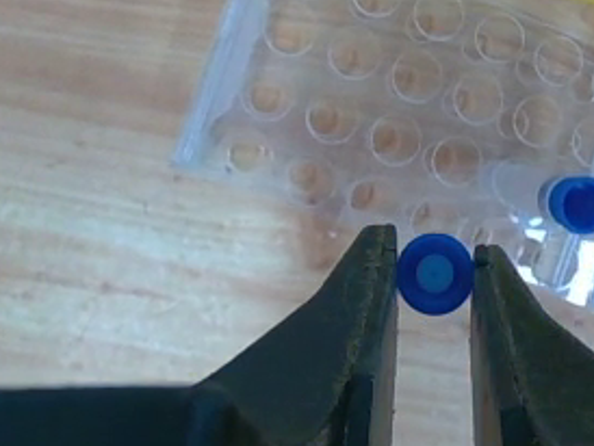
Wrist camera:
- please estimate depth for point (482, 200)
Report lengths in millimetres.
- Approx. 273 mm.
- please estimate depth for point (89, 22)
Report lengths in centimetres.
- Approx. 26.6 cm.
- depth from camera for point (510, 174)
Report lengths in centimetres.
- Approx. 27.2 cm.
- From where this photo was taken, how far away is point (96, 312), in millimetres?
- Approx. 274 mm.
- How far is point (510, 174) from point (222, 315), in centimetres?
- Approx. 10.2 cm.
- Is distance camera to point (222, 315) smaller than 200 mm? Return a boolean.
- False
